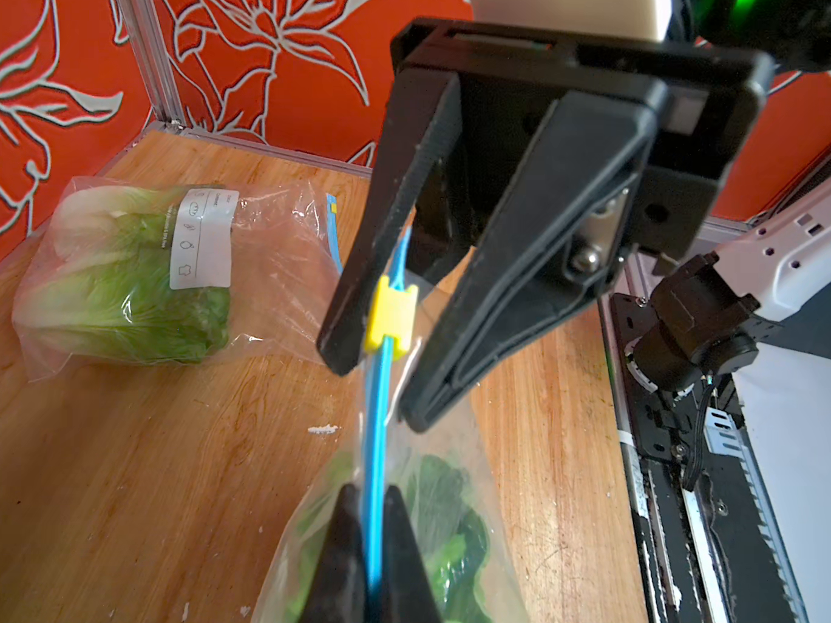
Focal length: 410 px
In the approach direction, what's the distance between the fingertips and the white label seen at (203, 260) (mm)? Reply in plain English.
Along the tool axis, the white label seen at (203, 260) sits beyond the tool tip by 285 millimetres.
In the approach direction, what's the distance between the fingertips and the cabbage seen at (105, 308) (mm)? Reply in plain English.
Along the tool axis, the cabbage seen at (105, 308) sits beyond the tool tip by 245 millimetres.
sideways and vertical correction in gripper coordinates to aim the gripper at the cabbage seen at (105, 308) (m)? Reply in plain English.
To center the cabbage seen at (105, 308) on the tool axis, the gripper moves 0.238 metres left and 0.098 metres down.
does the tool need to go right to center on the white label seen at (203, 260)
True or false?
false
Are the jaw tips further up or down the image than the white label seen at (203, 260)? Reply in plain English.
The jaw tips are further down in the image.
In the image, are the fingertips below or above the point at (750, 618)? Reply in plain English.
In the image, the fingertips are above the point at (750, 618).
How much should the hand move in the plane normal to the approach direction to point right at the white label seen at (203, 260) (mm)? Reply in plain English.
The in-plane displacement from the gripper axis to the white label seen at (203, 260) amounts to 164 millimetres left and 74 millimetres down.
